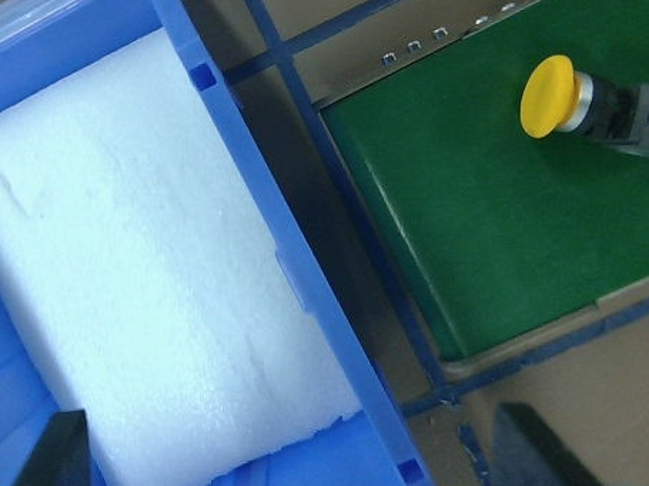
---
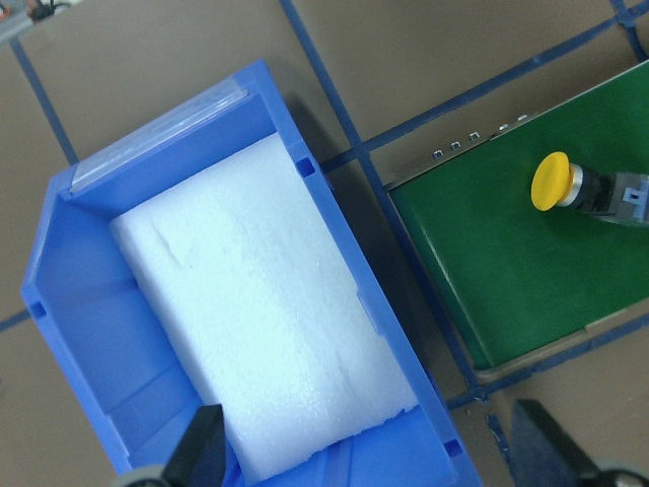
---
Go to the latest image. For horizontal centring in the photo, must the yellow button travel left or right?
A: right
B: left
B
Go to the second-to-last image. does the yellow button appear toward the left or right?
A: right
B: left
A
